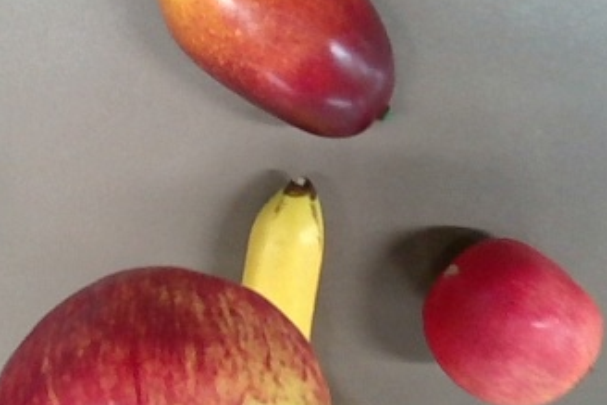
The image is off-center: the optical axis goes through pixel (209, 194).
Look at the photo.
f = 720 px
Question: The camera defines the axes x right, y down, z forward. What's the position of the banana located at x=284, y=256 relative to it in cm?
Answer: (3.5, 2.9, 33.7)

